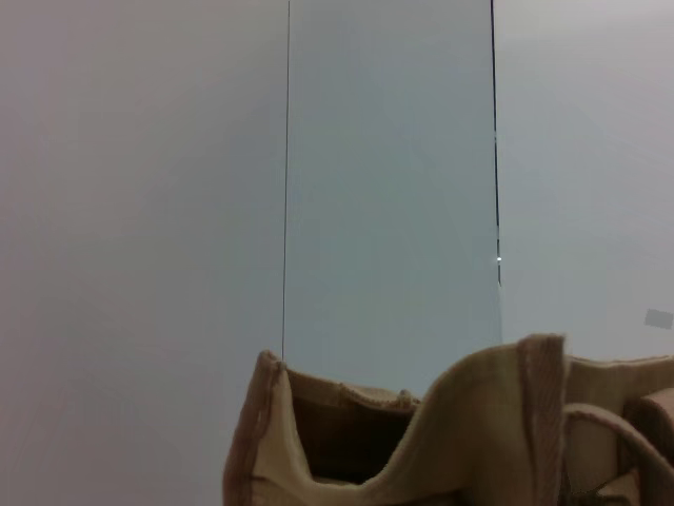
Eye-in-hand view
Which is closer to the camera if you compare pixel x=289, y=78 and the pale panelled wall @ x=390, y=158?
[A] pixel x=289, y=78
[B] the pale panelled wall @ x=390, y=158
[A]
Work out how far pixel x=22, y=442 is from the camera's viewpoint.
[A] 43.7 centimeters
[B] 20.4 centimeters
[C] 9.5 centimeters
[A]
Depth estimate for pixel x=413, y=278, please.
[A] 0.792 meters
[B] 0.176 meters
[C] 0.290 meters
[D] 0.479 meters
[A]
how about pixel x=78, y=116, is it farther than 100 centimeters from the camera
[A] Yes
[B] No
[B]
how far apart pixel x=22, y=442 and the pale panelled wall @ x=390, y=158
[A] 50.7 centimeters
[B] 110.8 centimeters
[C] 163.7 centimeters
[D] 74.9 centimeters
[A]
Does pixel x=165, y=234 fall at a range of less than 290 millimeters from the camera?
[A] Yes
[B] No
[B]
